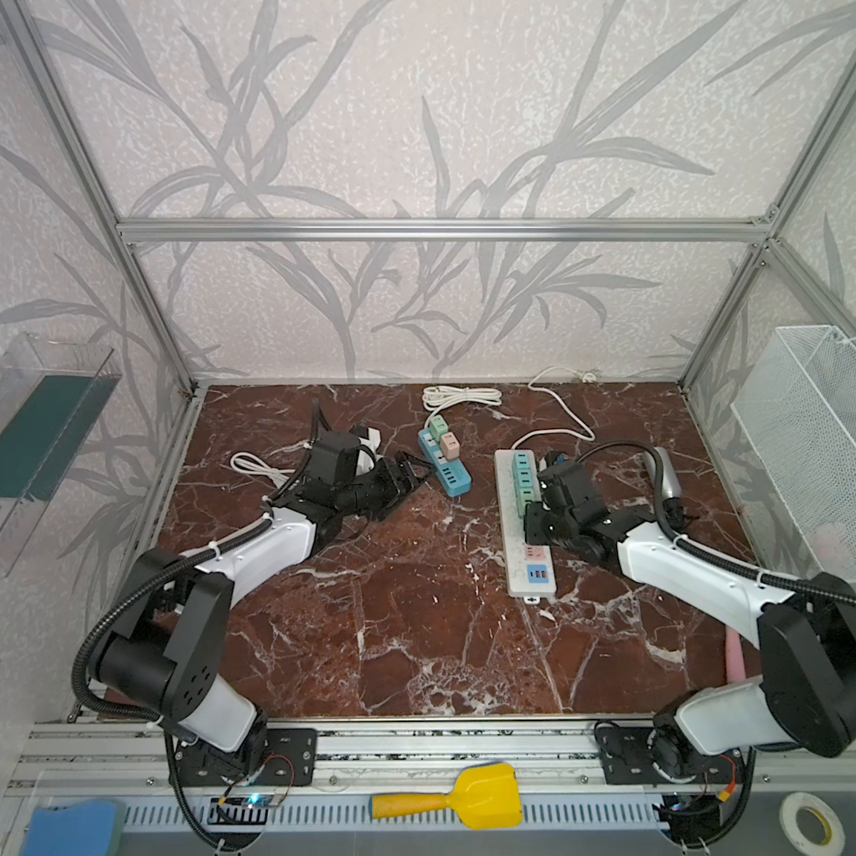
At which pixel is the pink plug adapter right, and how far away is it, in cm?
(450, 445), 103.6 cm
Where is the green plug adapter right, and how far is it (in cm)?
(439, 427), 106.4 cm
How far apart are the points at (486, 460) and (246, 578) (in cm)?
66.3
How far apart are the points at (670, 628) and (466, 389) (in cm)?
61.5
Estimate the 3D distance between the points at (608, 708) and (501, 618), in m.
0.204
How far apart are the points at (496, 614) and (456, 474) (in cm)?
27.7
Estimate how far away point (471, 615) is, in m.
0.896
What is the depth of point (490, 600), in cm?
91.2
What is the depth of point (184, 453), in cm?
113.7
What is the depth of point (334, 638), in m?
0.872
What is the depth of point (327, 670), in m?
0.840
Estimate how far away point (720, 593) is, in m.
0.512
